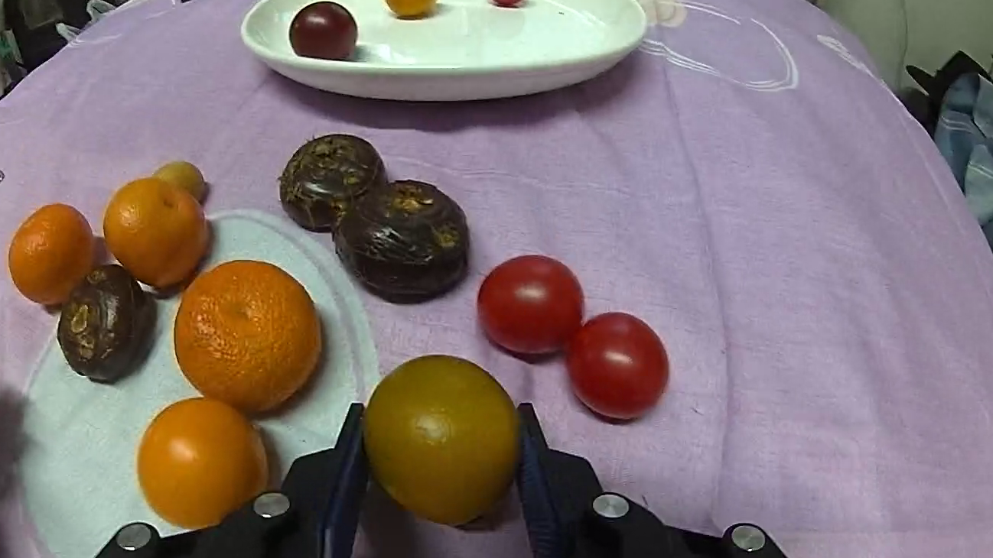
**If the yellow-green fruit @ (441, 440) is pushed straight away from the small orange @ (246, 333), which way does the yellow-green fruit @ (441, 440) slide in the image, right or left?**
Right.

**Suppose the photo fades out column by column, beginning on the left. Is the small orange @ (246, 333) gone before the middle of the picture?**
Yes.

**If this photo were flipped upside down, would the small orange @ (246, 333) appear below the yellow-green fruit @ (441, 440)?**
Yes.

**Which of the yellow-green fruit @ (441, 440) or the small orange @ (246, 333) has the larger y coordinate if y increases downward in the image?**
The yellow-green fruit.

